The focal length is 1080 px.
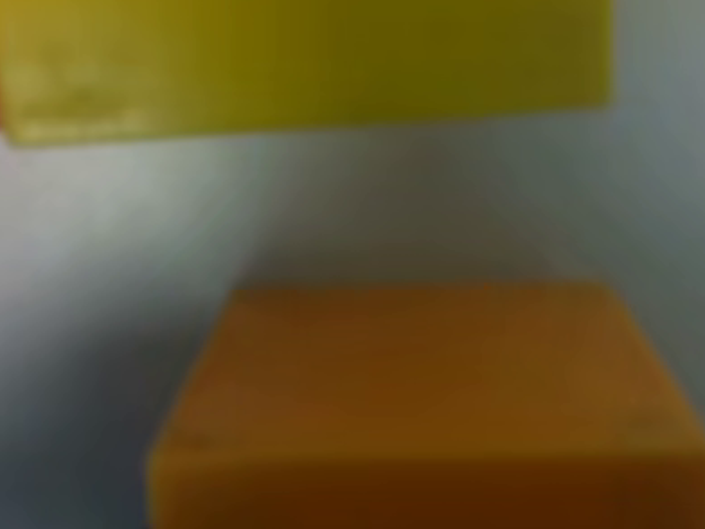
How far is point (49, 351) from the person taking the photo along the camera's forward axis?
11.7cm

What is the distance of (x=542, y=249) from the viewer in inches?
4.50

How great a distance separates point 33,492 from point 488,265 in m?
0.056

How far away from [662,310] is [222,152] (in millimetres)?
50

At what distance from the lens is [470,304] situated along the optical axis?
0.358 ft

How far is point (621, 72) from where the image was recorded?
0.110m

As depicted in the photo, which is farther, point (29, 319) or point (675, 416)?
point (29, 319)

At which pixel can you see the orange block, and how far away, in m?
(432, 497), 0.082 m

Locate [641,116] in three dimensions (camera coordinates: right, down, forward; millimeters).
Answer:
(30, -15, 111)

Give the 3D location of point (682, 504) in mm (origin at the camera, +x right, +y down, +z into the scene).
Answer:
(25, 18, 82)

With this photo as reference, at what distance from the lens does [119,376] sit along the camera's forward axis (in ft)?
0.385

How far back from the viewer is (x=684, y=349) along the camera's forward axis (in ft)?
0.386

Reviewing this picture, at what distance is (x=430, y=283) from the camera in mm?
115

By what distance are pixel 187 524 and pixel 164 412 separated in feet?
0.120

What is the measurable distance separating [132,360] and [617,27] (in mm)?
61

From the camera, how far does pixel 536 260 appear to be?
0.115m

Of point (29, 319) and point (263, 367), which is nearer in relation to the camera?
point (263, 367)

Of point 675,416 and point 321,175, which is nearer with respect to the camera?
point 675,416
